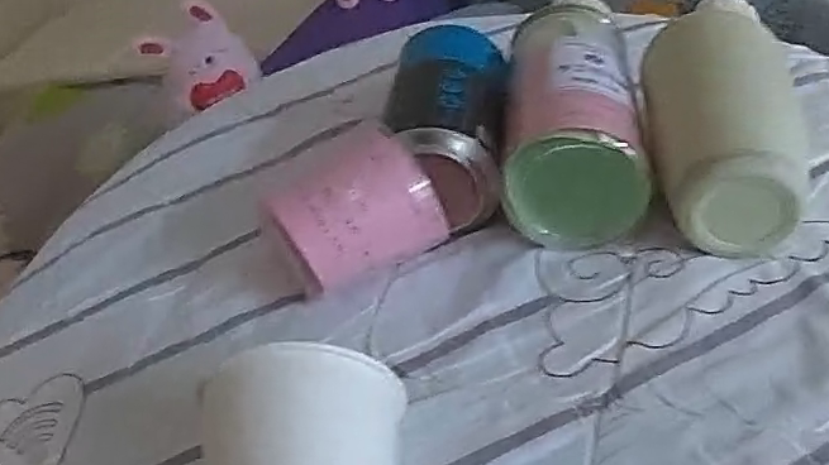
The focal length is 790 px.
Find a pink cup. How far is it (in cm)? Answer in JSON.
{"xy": [363, 207], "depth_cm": 33.6}
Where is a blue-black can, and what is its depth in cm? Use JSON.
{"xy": [448, 99], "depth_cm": 36.1}
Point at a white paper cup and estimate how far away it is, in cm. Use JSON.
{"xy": [300, 418], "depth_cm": 23.4}
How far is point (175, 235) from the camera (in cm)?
42.5
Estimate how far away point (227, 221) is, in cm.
42.4
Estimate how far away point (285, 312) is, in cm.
36.1
